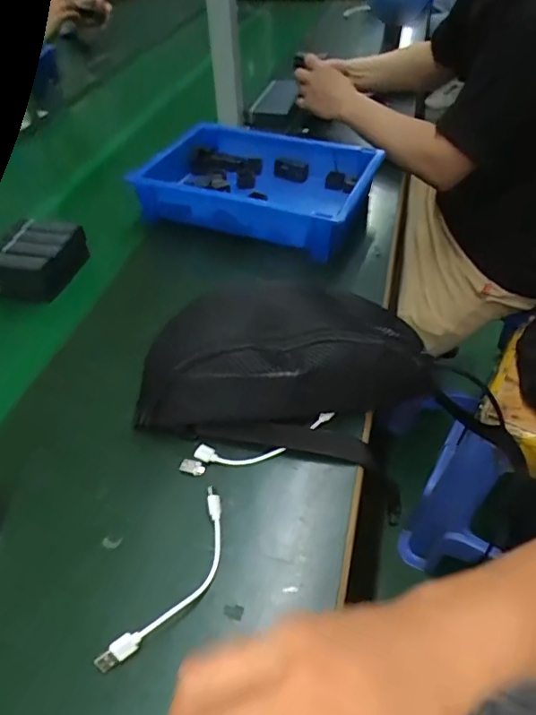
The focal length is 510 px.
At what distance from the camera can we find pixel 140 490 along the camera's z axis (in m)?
0.432

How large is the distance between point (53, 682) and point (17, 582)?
0.270 ft

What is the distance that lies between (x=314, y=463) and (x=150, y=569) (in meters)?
0.159

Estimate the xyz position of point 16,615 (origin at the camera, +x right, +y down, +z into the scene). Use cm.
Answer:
(-17.9, 18.4, 35.9)

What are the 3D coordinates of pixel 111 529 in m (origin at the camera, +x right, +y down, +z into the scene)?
(-0.127, 0.139, 0.409)

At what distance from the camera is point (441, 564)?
3.311 ft

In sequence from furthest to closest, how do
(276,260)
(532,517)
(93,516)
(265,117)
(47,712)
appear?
(265,117) > (532,517) > (276,260) > (93,516) > (47,712)

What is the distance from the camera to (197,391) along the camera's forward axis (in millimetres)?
450

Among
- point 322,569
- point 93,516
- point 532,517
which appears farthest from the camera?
point 532,517

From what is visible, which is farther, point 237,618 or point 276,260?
point 276,260

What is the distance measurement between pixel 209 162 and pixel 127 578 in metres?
0.615

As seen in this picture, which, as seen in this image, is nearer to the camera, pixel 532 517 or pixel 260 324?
pixel 260 324

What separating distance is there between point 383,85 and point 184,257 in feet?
2.267

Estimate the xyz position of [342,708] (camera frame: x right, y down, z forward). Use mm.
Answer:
(33, 155, 223)

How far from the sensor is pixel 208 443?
1.486 feet

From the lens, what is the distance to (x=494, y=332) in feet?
4.128

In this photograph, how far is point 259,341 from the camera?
0.445 m

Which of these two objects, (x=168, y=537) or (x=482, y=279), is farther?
(x=482, y=279)

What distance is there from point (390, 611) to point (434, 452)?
44.89 inches

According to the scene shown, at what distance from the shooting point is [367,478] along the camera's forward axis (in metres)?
0.441

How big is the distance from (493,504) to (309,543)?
1.928 feet

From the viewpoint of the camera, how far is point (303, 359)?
43.5cm

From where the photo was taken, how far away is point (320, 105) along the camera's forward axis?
2.874 feet
